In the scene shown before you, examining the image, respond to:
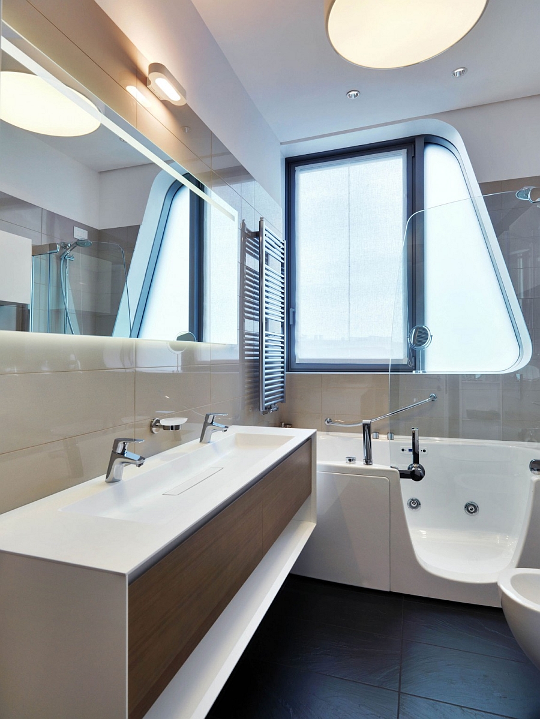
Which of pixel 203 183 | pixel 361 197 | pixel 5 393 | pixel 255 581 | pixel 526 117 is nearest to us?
pixel 5 393

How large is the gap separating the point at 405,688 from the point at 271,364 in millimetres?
1796

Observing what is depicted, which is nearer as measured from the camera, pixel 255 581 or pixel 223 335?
pixel 255 581

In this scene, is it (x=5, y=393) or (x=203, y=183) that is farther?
(x=203, y=183)

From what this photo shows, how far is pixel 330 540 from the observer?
7.18ft

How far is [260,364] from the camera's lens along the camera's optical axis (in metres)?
2.65

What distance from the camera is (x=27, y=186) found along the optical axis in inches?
42.1

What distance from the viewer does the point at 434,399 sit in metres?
2.18

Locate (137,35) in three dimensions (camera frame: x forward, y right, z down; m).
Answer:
(1.53, -0.47, -1.15)

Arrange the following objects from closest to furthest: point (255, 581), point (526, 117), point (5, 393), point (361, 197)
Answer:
point (5, 393) < point (255, 581) < point (526, 117) < point (361, 197)

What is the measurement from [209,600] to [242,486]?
284mm

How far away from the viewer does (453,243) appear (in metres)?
2.16

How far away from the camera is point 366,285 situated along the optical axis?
3166 millimetres

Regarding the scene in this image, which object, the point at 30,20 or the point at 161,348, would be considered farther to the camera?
the point at 161,348

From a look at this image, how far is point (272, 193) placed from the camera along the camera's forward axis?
3016mm

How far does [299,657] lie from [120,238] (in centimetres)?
164

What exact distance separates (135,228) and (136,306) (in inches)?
10.5

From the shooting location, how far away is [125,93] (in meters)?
1.46

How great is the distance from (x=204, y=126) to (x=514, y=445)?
2.11 metres

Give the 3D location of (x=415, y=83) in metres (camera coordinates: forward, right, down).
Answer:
(2.49, 0.84, -1.59)

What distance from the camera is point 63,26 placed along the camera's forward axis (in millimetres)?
1195

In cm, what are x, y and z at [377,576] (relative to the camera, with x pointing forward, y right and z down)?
(210, 52, 105)

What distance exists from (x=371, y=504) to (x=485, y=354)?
36.2 inches
